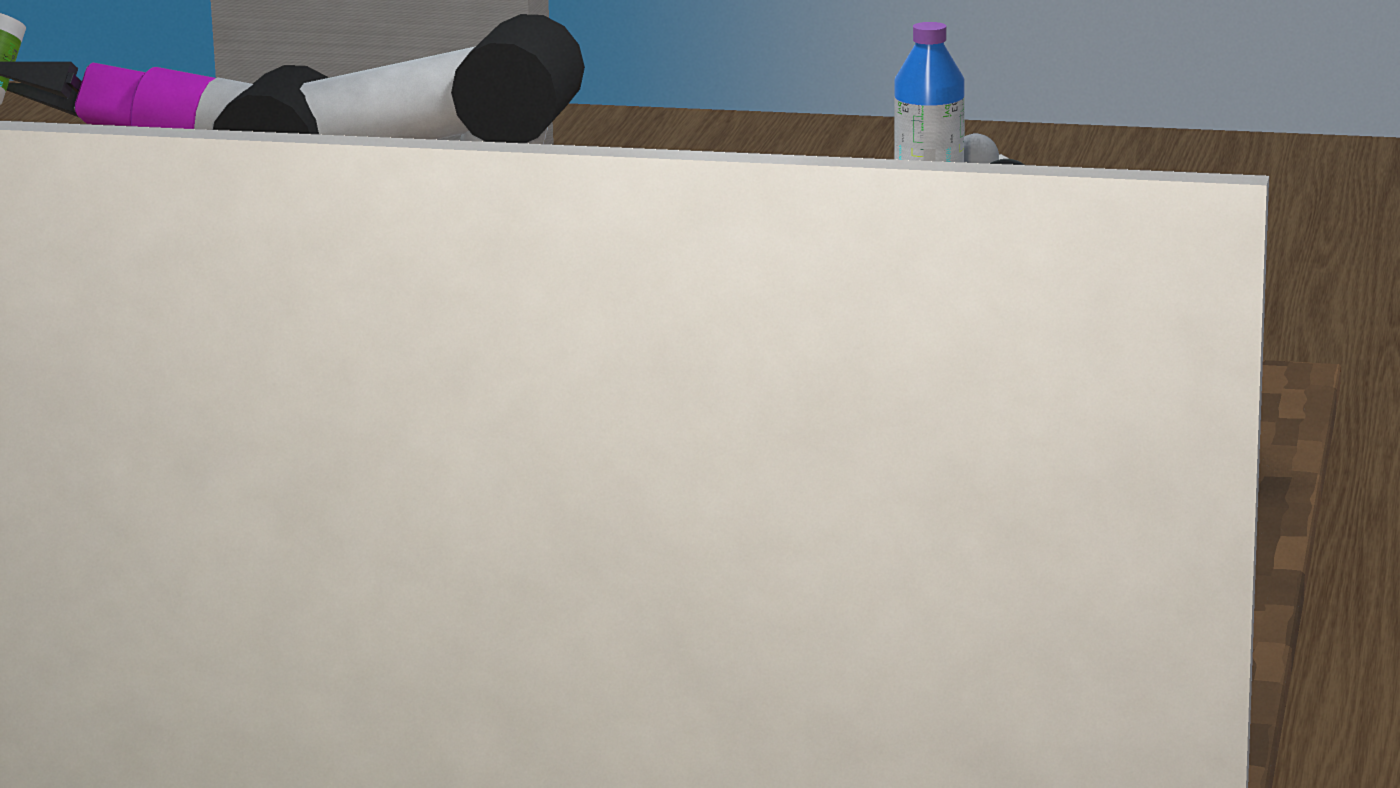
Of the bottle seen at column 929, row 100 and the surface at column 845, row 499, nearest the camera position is the surface at column 845, row 499.
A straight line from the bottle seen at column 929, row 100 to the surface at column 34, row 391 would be 1.1 m long.
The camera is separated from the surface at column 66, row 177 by 2.4 m.
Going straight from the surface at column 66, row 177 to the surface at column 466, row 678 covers 0.4 m.
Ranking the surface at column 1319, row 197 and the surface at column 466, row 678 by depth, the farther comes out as the surface at column 1319, row 197.
